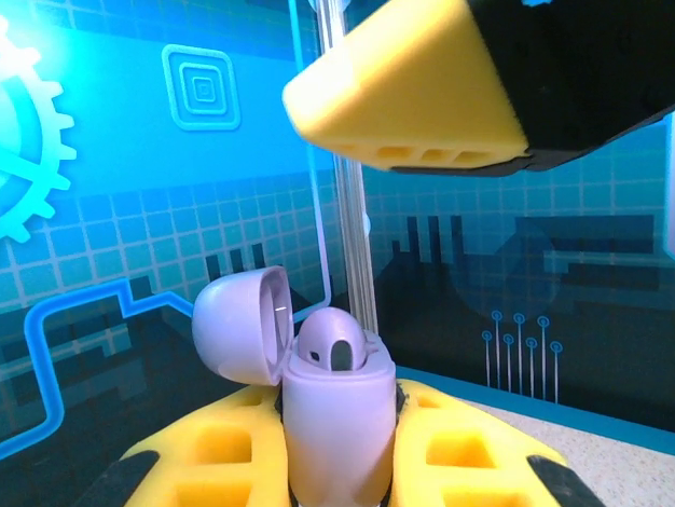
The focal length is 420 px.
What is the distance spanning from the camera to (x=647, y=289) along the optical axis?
55.7 centimetres

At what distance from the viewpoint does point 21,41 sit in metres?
0.445

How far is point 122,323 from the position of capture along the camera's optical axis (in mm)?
530

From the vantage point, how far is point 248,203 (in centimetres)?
67.3

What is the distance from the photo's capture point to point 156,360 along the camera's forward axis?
0.564m

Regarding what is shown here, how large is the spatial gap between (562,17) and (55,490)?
62.7 centimetres

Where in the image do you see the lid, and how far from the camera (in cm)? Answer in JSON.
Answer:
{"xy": [244, 325], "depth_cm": 6.7}

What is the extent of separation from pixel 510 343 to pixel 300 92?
69.2cm

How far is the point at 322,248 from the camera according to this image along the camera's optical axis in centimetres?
80.3

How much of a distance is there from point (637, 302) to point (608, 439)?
0.621 feet

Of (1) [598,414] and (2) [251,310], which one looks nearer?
(2) [251,310]

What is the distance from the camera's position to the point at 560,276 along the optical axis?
2.052 feet

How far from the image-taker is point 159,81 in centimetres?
55.8

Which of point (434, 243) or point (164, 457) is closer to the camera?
point (164, 457)

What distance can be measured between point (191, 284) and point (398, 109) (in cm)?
55.1

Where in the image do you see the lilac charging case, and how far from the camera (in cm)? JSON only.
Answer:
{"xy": [335, 427], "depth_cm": 6.4}

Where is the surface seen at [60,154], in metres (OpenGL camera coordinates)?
(-0.317, 0.113, -0.475)

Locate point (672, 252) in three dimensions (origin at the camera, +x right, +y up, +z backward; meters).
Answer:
(0.427, 0.001, -0.531)

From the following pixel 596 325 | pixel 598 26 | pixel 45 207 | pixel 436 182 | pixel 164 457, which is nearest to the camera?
pixel 164 457
